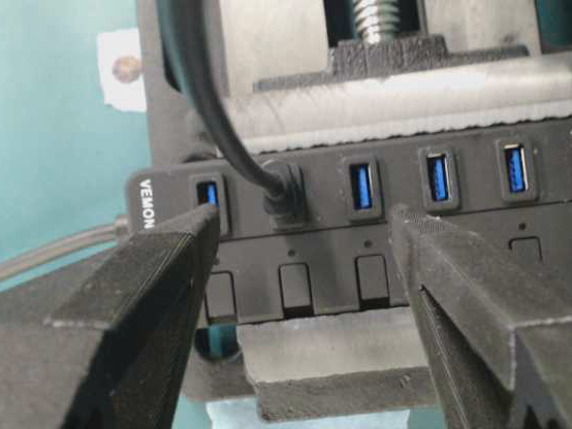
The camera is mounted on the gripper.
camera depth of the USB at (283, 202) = 0.160m.
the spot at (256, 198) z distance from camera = 0.181m.
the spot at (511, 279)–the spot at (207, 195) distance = 0.100m.
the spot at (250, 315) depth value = 0.179m.
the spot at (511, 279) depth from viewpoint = 0.102m.
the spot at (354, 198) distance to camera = 0.179m.
